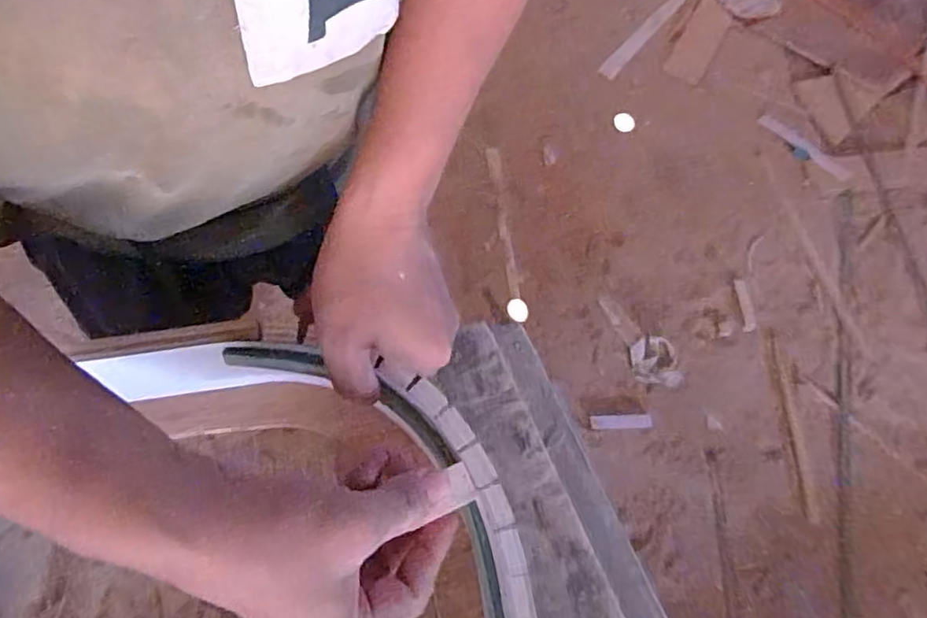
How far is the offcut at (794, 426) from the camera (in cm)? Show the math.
Opposite edges: (770, 329), (816, 525)
Physical size: about 41.2 cm
Size in the image = sqrt((816 - 770)^2 + (525 - 329)^2) = 201 px
Focal length: about 620 px
Distance from the camera = focal length * physical size / size in the image = 620 * 41.2 / 201 = 127.1 cm
